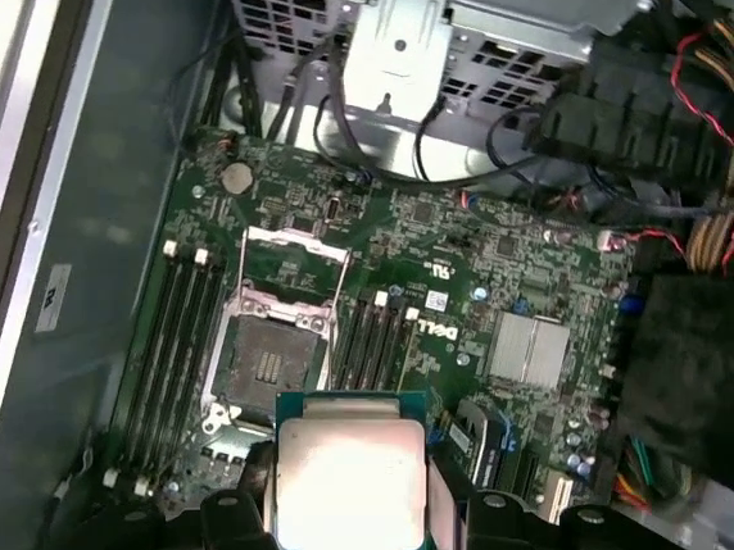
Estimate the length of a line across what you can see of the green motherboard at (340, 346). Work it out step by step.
Real span ≈ 30.1 cm
Edges: (142, 303), (591, 402)
Span in the image = √((591 - 142)² + (402 - 303)²) = 460 px
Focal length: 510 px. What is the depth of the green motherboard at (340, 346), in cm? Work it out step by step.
Depth = focal length × real span / span in the image = 510 × 30.1 / 460 = 33.4 cm
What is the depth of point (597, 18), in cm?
22.9
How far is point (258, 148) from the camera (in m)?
0.336
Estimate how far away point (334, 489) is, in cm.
14.6
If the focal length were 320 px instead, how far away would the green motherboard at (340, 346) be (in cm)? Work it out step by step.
Depth = focal length × real span / span in the image = 320 × 30.1 / 460 = 20.9 cm
